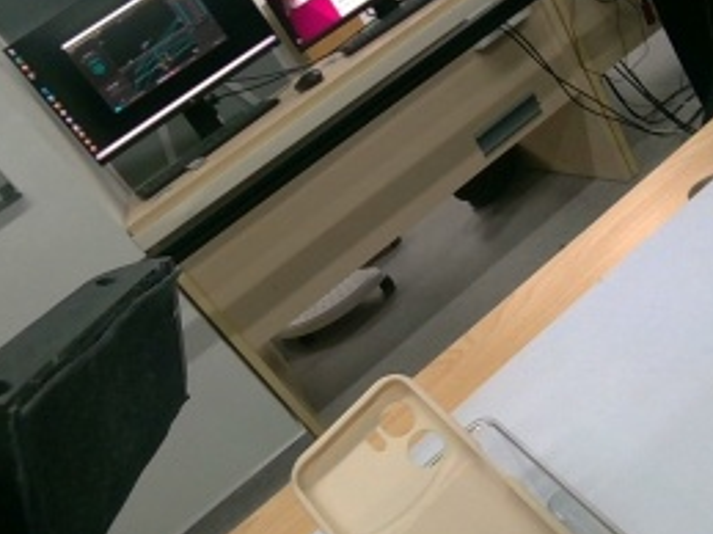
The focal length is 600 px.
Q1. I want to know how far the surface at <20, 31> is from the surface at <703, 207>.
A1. roughly 1.91 metres

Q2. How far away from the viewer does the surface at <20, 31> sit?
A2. roughly 1.76 metres

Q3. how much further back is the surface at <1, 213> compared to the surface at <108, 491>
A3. roughly 1.15 metres

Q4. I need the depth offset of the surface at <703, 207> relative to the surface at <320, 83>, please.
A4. roughly -1.00 metres

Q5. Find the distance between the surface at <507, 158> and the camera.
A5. roughly 2.16 metres

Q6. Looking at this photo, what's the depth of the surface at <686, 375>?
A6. roughly 0.34 metres

